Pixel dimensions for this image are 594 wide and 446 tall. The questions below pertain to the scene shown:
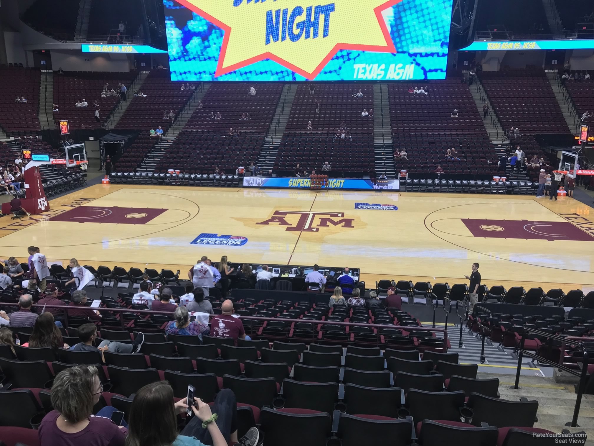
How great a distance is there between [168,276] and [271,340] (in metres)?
6.15

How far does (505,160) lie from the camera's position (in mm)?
30219

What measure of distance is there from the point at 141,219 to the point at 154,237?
326cm

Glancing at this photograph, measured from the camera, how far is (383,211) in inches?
950

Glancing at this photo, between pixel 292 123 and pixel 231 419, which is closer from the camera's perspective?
pixel 231 419

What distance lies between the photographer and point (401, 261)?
16.8 meters

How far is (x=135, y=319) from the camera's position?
9125mm

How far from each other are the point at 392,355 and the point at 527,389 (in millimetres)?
1875

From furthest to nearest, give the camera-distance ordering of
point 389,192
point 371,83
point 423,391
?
point 371,83, point 389,192, point 423,391

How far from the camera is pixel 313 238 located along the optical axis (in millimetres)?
19344

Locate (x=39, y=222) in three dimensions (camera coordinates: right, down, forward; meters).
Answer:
(-11.59, -0.02, 21.41)

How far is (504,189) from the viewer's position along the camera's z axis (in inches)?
1139

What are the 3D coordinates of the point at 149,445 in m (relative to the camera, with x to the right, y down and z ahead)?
(-0.86, 1.30, 2.77)

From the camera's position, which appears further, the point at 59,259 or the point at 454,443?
the point at 59,259

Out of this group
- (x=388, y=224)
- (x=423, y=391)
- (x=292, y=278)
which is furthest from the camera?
(x=388, y=224)

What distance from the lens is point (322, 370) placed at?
5.41m

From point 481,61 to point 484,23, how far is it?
3.12 m

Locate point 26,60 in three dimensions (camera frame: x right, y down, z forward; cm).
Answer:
(-2436, -1468, 4288)

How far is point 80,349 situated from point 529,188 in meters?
29.0

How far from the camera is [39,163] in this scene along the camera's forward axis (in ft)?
75.5

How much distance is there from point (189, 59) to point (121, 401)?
30.6 metres

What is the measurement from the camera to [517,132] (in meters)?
33.0

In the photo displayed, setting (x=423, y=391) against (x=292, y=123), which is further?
(x=292, y=123)
